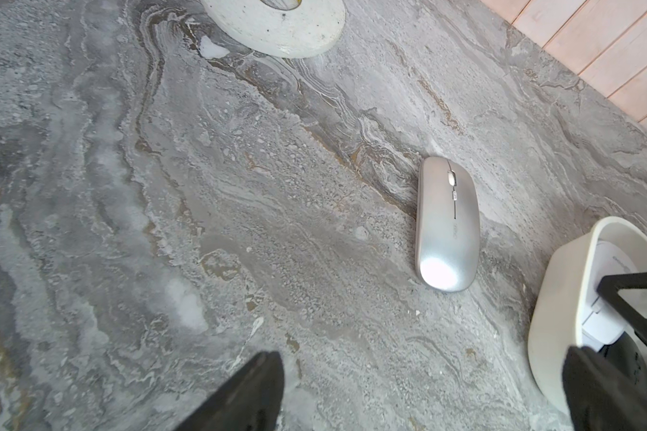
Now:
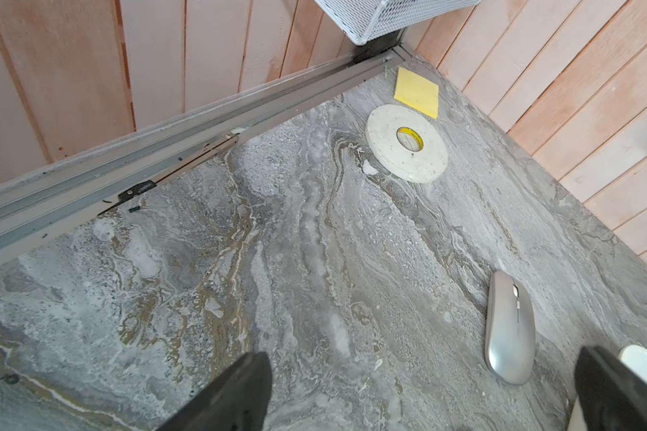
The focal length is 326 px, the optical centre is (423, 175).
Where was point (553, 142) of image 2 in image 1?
out of view
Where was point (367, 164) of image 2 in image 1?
[207, 42]
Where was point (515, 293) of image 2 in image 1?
[451, 181]
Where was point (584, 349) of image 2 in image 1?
on the gripper
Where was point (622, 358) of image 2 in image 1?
[585, 232]
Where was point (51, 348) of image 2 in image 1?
out of view
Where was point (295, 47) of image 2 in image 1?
out of view
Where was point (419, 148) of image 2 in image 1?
[295, 4]
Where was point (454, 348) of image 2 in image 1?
[373, 270]
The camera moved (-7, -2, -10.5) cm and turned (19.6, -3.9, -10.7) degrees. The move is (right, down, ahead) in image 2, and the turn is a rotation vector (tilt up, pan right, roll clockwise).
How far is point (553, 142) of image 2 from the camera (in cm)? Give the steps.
Same point in image 1: out of view, so can't triangulate
Estimated depth ≈ 61.1 cm
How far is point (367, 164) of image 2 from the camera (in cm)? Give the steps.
Same point in image 1: (207, 42)
Lens distortion: small, but non-square pixels can throw off triangulation
Estimated depth ≈ 39.1 cm
